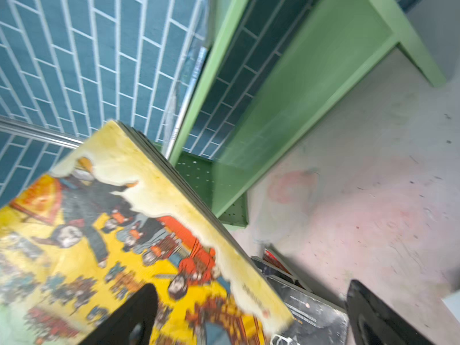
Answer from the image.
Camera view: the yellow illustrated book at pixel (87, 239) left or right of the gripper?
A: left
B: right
A
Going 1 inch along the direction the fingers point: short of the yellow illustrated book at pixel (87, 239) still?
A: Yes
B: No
A
